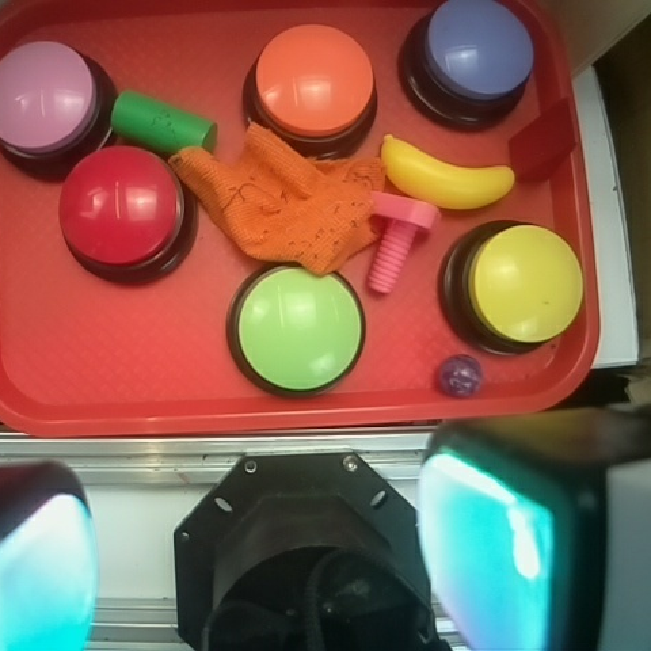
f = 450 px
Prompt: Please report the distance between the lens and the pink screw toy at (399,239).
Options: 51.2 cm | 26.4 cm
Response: 26.4 cm

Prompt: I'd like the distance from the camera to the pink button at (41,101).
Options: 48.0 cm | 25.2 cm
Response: 25.2 cm

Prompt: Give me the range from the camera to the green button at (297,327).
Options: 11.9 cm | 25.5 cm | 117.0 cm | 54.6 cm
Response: 25.5 cm

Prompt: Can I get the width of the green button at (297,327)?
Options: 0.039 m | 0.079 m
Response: 0.079 m

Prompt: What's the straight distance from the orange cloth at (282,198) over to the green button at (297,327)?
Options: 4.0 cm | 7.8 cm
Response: 7.8 cm

